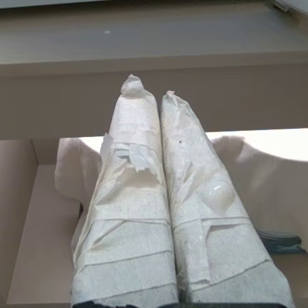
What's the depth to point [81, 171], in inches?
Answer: 28.0 in.
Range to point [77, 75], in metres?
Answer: 0.381 m or so.
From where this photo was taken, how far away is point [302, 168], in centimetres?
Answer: The depth is 63.1 cm.
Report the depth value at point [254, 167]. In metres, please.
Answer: Roughly 0.647 m.
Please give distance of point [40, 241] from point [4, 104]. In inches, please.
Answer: Estimated: 18.6 in.
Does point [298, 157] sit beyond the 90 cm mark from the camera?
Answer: No.
